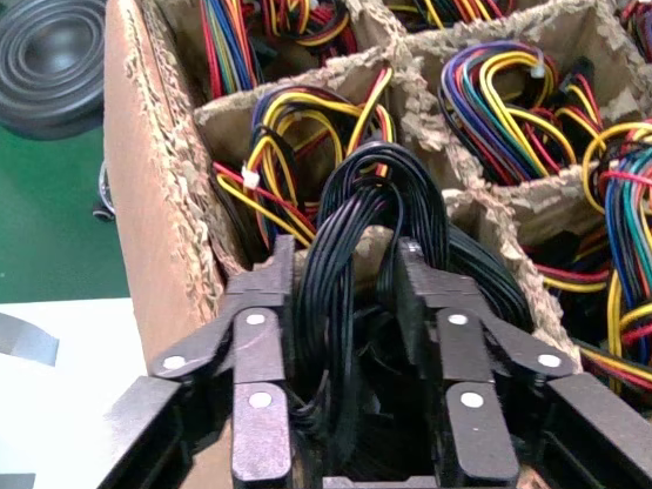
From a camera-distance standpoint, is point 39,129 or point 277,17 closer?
point 277,17

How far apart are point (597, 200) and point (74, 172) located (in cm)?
159.3

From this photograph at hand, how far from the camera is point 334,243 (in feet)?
0.438

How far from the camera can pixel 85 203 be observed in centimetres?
147.4

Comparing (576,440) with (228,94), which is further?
(228,94)

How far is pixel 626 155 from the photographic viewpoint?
0.571 ft

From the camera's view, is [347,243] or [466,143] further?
[466,143]

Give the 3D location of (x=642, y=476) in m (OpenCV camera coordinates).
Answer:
(0.045, 0.033, 0.073)

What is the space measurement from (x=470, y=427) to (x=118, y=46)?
21.9 centimetres

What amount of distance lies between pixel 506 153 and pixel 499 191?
0.016m

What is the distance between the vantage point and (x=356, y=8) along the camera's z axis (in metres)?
0.234

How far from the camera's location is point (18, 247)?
4.724ft

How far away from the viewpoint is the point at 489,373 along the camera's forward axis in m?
0.092

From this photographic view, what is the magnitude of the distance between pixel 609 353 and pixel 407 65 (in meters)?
0.134

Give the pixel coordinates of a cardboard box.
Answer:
[145,196]

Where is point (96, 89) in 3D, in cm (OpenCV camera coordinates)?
(-37.3, -25.1, 82.3)

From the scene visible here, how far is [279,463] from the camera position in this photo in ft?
0.242

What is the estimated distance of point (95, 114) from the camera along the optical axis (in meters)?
0.829
